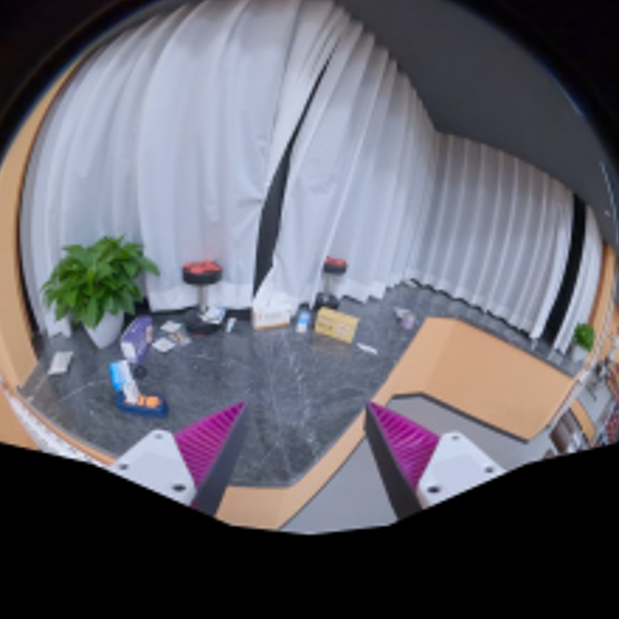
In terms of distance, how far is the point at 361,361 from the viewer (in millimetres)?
966

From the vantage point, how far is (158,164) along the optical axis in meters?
0.591

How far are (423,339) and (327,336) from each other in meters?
0.916

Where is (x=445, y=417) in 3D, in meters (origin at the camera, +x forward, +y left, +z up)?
(1.900, -1.291, -1.021)

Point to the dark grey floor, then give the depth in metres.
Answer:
[277,378], 0.802 metres

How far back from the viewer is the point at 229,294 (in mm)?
1017

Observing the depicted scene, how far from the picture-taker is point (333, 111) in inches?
28.87

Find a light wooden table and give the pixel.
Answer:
(299, 493)

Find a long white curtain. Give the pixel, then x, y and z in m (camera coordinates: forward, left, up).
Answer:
(277, 139), at (0.718, 0.115, 0.607)

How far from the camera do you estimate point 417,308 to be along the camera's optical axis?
165.3 cm

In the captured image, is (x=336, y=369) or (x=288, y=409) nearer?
(x=288, y=409)

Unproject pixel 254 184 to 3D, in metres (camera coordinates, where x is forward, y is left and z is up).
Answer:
(0.792, 0.198, 0.452)

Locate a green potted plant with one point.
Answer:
(99, 279)

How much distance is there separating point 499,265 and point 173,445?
241.5 centimetres

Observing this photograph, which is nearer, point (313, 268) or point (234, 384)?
point (234, 384)

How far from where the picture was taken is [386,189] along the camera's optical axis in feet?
3.895

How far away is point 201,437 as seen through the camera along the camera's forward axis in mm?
102

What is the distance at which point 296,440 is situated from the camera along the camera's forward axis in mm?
588

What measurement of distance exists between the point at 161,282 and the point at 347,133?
98.7 cm

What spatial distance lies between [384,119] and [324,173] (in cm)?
54.8

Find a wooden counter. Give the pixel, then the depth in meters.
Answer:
(479, 369), 1.707 meters

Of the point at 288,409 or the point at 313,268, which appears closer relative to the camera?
the point at 288,409
